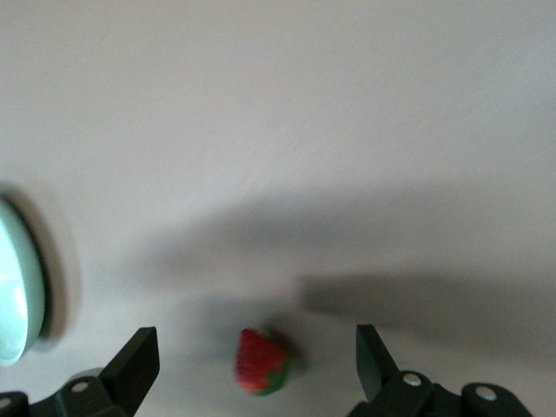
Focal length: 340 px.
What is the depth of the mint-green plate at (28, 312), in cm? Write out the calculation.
Real span ≈ 12.7 cm
Edges: (22, 221), (22, 354)
Span in pixels = 354 − 221 = 133 px
Depth = focal length × real span / span in pixels = 340 × 12.7 / 133 = 32.5 cm
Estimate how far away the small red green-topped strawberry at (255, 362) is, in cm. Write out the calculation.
Real span ≈ 3.1 cm
Edges: (236, 359), (288, 367)
Span in pixels = √((288 − 236)² + (367 − 359)²) = 53 px
Depth = focal length × real span / span in pixels = 340 × 3.1 / 53 = 19.9 cm
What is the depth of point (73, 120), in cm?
27.0
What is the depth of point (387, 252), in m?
0.17
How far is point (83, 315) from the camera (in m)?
0.31
